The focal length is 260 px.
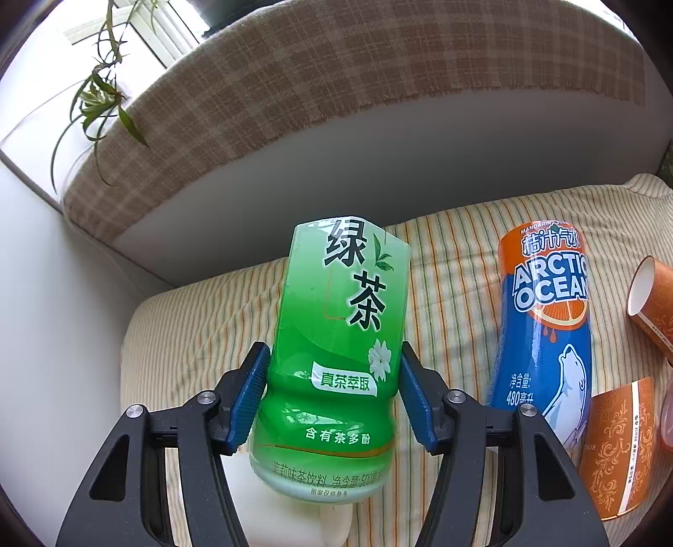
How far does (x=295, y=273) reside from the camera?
4.02 inches

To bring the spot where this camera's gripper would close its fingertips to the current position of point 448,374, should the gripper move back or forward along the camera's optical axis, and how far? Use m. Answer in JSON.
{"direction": "forward", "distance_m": 0.023}

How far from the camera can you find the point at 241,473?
0.158 metres

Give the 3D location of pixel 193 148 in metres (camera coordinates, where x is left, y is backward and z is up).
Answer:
(0.146, -0.220, 0.139)

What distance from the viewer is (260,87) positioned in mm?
177

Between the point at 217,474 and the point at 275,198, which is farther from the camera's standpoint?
the point at 275,198

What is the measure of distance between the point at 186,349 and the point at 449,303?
0.254 meters

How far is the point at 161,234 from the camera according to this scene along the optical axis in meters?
0.327

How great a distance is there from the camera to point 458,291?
0.172m

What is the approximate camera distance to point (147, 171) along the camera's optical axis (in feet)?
0.745

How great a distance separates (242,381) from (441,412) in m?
0.068

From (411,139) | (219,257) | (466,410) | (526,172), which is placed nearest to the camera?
(466,410)

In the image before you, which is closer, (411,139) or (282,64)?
(282,64)

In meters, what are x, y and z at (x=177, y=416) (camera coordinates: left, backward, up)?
(0.051, -0.066, -0.045)

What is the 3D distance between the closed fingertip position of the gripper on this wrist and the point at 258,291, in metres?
0.128

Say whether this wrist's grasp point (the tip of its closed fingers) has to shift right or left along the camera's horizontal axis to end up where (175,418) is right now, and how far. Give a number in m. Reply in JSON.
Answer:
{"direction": "left", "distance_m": 0.053}

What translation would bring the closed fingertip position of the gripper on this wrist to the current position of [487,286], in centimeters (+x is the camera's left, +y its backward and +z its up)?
(-11.3, -3.6, 3.2)

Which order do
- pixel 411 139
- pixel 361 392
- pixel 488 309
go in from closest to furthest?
pixel 361 392, pixel 488 309, pixel 411 139

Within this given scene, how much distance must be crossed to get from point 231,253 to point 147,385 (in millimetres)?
234

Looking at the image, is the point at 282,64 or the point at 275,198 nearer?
the point at 282,64

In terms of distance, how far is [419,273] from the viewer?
188 mm

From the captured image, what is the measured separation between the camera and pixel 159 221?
303mm

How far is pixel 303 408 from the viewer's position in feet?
0.280

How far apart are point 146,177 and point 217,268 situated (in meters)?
0.208

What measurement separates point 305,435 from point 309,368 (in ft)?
0.083

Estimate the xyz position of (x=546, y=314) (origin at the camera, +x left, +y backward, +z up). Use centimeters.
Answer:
(-10.5, -9.4, -1.7)

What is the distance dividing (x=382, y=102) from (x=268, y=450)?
268 millimetres
